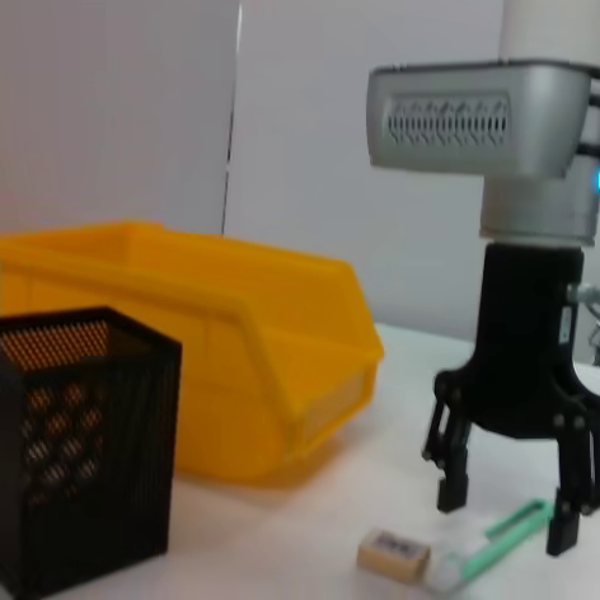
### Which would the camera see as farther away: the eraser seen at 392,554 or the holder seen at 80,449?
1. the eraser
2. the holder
1

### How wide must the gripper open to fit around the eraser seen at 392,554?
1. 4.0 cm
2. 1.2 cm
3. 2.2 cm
3

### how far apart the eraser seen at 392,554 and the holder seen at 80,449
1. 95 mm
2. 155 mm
2

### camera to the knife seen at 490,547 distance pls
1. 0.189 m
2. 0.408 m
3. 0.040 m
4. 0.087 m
2

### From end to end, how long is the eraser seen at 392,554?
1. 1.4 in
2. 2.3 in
1

